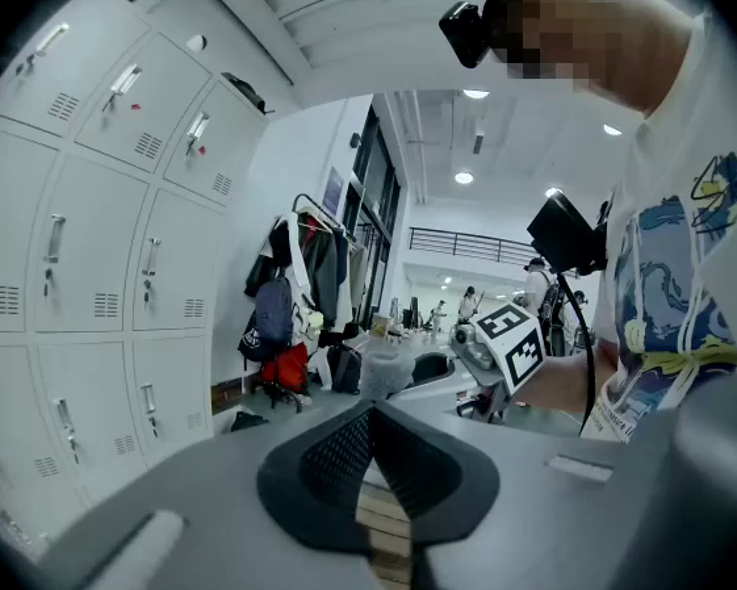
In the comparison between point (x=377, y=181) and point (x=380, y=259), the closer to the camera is point (x=377, y=181).
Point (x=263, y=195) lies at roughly 1.2 meters from the camera.
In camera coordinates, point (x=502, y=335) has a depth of 0.2 meters.
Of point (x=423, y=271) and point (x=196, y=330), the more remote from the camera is point (x=423, y=271).
